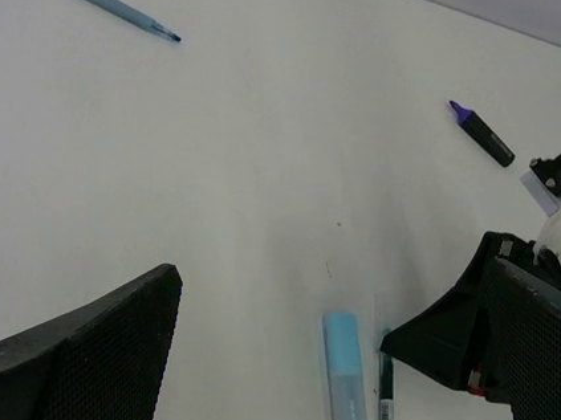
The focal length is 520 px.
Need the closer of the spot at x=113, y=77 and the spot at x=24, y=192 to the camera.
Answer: the spot at x=24, y=192
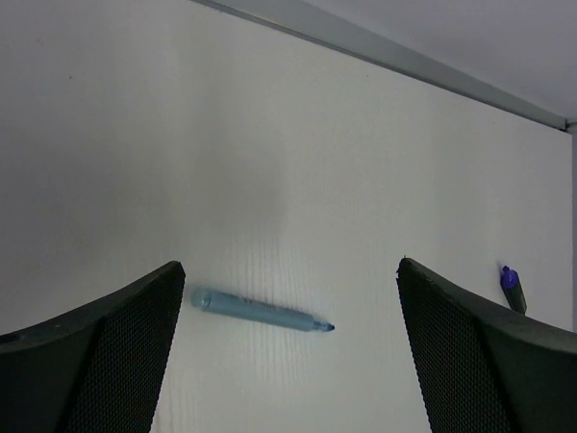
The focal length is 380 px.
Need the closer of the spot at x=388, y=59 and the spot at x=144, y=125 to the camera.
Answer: the spot at x=144, y=125
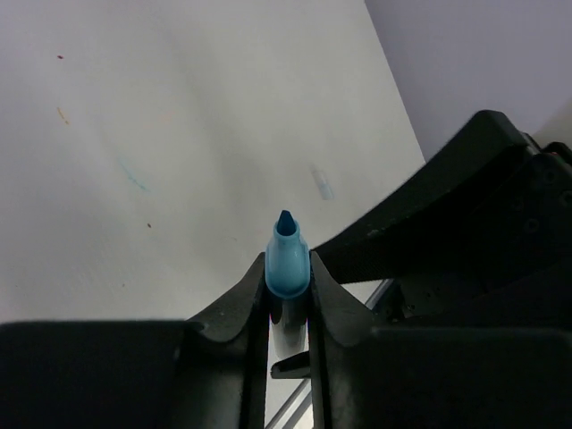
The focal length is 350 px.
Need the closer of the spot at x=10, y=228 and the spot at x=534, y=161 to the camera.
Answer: the spot at x=534, y=161
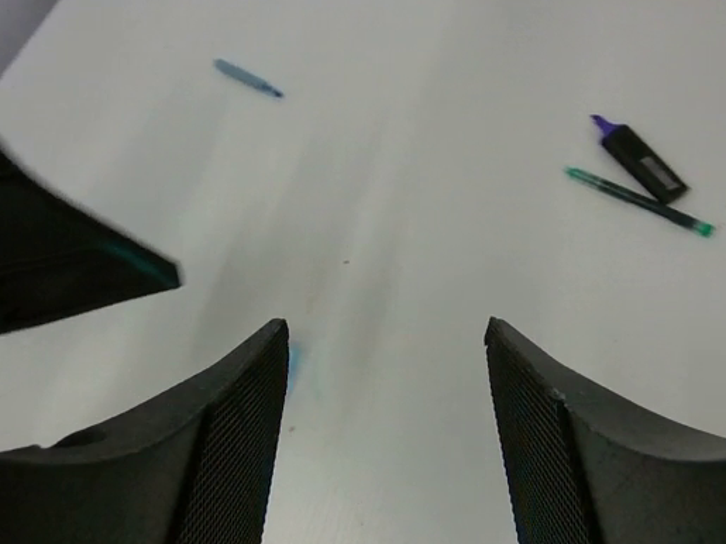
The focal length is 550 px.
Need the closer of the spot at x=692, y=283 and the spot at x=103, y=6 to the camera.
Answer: the spot at x=692, y=283
